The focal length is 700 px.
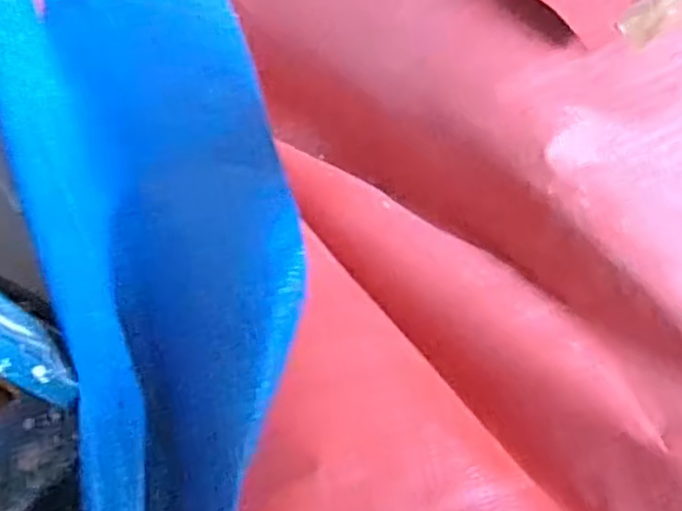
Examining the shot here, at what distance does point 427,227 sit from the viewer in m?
0.776

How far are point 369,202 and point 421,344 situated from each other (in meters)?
0.167

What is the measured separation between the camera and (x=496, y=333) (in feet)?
2.385

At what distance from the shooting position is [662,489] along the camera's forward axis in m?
0.684

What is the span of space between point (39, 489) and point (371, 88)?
566 mm

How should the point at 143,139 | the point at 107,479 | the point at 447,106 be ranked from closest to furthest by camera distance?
the point at 107,479 < the point at 143,139 < the point at 447,106

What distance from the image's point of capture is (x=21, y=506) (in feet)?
1.838

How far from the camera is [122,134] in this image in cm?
67.7

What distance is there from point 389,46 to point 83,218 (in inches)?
17.70

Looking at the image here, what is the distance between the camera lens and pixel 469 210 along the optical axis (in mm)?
811

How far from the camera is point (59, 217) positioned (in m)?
0.607

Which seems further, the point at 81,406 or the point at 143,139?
the point at 143,139

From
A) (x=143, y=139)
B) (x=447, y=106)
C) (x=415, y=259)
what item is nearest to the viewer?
(x=143, y=139)

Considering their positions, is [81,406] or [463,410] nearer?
[81,406]

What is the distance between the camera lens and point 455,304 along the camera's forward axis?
0.738 metres

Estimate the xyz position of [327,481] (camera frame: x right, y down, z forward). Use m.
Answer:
(-0.009, 0.174, 0.586)

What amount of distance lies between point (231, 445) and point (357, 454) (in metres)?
0.114

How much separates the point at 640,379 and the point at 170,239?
477 millimetres

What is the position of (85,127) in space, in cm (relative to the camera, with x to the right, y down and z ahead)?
(-24.4, -12.5, 67.9)

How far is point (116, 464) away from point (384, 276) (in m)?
0.332

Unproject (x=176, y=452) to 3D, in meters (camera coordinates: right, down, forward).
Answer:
(-0.117, 0.139, 0.546)

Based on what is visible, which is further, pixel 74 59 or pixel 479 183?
pixel 479 183

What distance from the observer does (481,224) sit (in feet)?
2.617
